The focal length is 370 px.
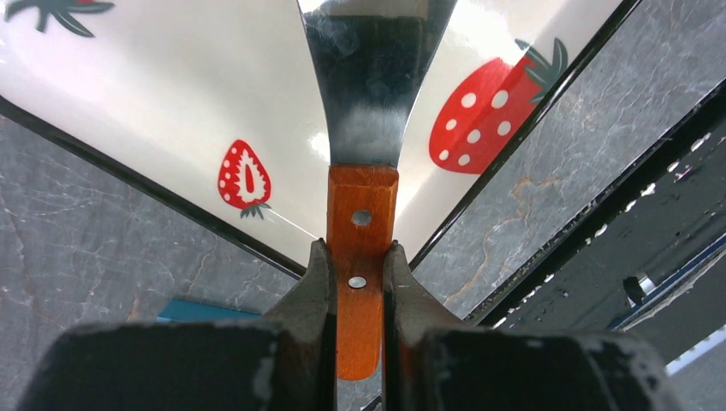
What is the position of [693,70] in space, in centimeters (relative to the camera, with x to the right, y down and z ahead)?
(16.3, -6.9, 18.5)

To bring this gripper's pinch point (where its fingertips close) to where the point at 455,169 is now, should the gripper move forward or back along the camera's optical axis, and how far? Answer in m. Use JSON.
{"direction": "forward", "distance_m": 0.051}

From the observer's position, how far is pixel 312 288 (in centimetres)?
9.7

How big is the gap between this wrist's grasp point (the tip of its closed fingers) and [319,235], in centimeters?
7.8

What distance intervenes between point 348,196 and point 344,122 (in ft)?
0.077

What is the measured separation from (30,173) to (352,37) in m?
0.228

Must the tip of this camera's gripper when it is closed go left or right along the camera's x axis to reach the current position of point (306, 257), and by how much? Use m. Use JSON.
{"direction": "left", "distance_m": 0.035}

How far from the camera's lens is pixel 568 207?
21.6cm

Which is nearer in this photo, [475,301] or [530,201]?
[530,201]

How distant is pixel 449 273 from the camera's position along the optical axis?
9.26 inches

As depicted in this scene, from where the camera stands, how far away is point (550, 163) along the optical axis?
206 millimetres

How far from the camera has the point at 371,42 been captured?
0.335ft

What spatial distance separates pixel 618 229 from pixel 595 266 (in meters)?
0.027

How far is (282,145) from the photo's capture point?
20.2 cm

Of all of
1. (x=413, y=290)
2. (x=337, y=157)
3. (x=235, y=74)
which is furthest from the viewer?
(x=235, y=74)

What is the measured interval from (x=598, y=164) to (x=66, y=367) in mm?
235

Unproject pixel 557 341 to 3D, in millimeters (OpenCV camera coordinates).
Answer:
(17, 12, 33)

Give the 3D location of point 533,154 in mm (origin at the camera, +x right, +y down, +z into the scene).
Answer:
(91, -29, 205)

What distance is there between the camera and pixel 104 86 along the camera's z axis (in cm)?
19.2

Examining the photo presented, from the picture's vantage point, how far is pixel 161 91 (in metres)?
0.193

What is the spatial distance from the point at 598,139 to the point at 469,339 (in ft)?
0.686

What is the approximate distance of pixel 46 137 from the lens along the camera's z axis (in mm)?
189

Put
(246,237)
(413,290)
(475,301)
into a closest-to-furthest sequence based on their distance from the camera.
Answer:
(413,290) → (246,237) → (475,301)

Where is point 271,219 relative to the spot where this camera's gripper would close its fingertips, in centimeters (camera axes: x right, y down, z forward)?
(-5.5, -1.1, 6.8)

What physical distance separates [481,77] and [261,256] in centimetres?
15.3

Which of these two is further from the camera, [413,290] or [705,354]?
[705,354]

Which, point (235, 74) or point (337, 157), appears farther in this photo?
point (235, 74)
